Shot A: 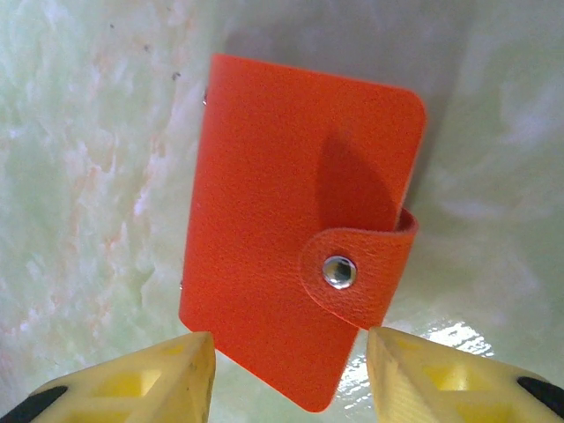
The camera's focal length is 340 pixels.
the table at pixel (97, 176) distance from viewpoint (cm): 17.2
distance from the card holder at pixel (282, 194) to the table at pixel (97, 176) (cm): 11.7
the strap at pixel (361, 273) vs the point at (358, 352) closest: strap at pixel (361, 273)
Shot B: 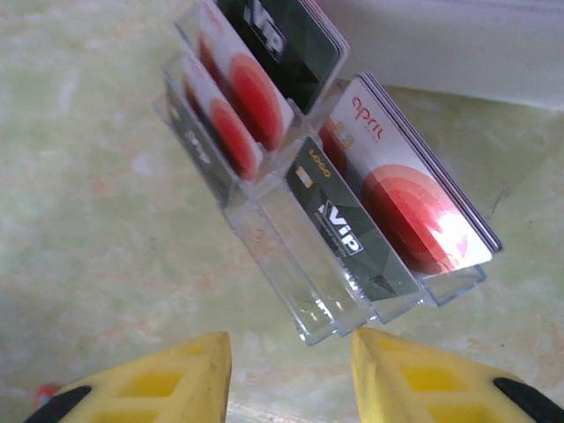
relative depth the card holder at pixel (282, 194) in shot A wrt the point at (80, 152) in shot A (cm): -7.1
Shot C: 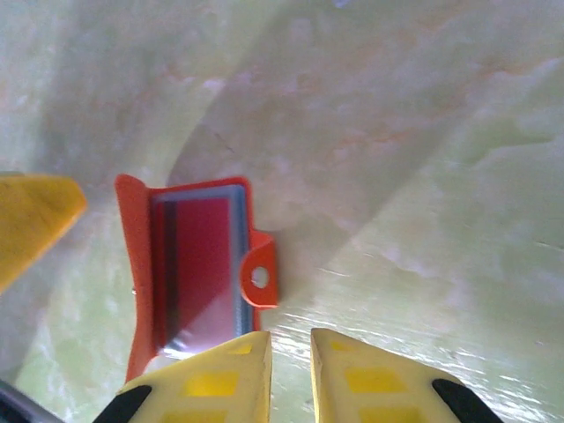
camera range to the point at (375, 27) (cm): 15.2
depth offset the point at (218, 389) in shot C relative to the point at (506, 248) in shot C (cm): -5.6
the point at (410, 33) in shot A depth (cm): 9.4
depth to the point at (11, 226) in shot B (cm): 29.8
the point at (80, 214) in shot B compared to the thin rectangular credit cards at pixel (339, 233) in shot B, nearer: thin rectangular credit cards at pixel (339, 233) in shot B
